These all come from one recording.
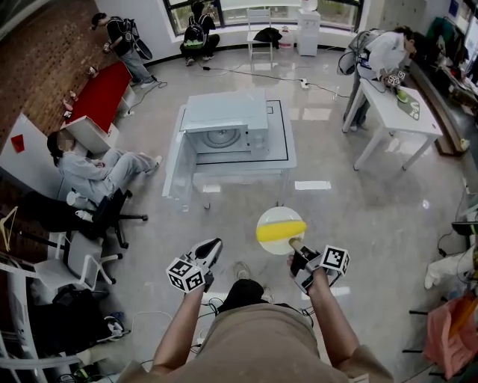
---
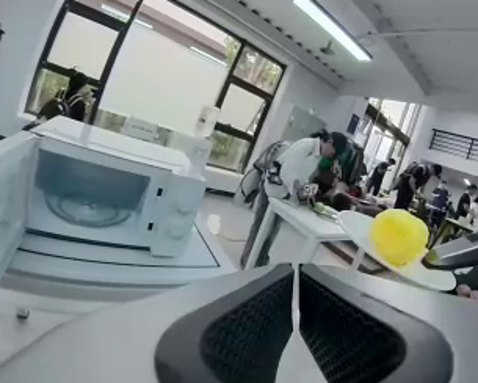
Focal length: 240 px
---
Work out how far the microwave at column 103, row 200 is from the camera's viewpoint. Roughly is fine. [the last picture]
The distance between the lens and the microwave at column 103, row 200 is 0.8 m.
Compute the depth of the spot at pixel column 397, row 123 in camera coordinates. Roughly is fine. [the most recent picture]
Along the camera's viewing axis, the spot at pixel column 397, row 123 is 4.7 m out.
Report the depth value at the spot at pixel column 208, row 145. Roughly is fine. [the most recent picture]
The spot at pixel column 208, row 145 has a depth from the camera of 3.4 m.
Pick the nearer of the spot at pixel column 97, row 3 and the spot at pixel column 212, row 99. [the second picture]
Of the two, the spot at pixel column 97, row 3 and the spot at pixel column 212, row 99, the one nearest the camera is the spot at pixel column 97, row 3.
